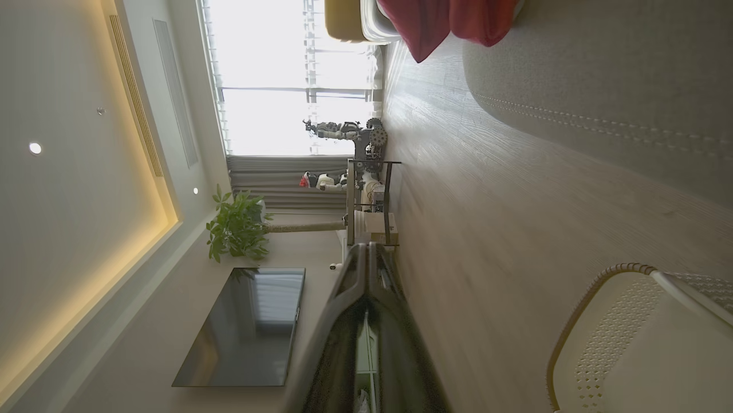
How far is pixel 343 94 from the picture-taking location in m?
3.75

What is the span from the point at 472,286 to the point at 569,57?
1060 mm

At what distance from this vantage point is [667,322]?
0.36 m

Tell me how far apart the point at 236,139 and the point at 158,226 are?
5.003 ft

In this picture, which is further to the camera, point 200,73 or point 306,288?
point 200,73

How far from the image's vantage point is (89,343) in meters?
2.27

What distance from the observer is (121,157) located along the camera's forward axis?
2822 millimetres

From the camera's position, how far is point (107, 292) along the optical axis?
2.38m

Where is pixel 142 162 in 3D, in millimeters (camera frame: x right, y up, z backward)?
(-2463, 491, -3112)

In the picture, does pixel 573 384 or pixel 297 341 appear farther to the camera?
pixel 297 341

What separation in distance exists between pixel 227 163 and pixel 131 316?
2.27 metres

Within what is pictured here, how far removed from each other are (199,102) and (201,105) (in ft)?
0.12

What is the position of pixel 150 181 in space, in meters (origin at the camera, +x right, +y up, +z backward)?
(-2.450, 0.285, -3.227)

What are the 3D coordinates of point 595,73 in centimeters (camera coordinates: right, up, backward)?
(16.3, 9.5, -19.8)

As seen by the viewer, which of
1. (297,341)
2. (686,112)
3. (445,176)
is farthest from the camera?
(297,341)

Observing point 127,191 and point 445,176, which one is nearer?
point 445,176

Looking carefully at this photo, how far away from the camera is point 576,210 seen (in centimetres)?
60.7

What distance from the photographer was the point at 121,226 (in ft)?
9.23

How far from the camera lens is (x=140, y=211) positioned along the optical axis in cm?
306.1

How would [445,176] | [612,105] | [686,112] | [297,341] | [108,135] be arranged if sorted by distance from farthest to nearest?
1. [108,135]
2. [297,341]
3. [445,176]
4. [612,105]
5. [686,112]

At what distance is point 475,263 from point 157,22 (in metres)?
4.12

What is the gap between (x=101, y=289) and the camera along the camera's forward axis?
2.54 metres

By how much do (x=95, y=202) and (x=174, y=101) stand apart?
158.3 cm
